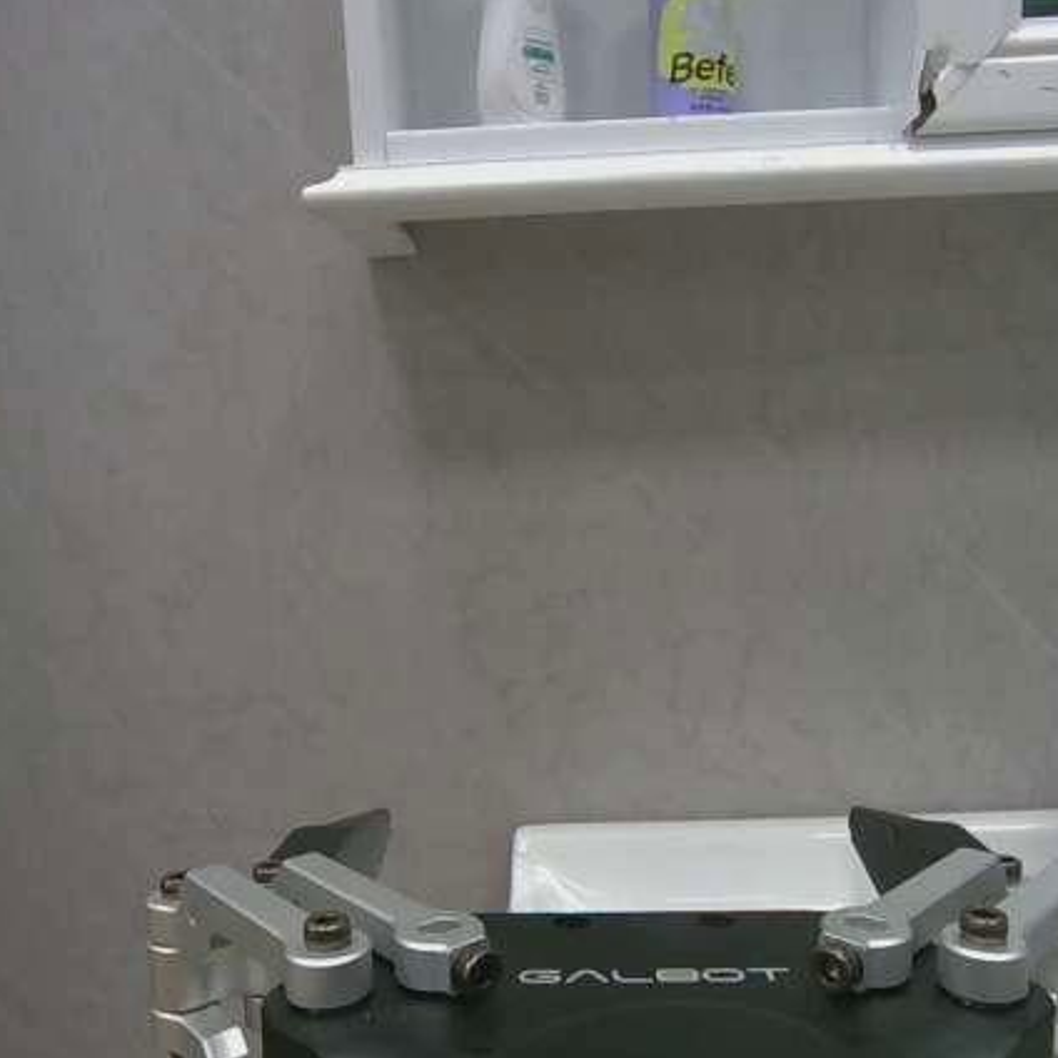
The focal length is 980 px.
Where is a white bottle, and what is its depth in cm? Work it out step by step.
Location: (520, 51)
Opposite edges: (480, 57), (560, 57)
Size in the image = 560 − 480 = 80 px
Actual size ≈ 4.1 cm
Distance = focal length × actual size / size in the image = 980 × 4.1 / 80 = 50.2 cm
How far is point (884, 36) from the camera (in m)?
0.523
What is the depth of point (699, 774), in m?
0.640
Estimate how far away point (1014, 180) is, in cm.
46.5
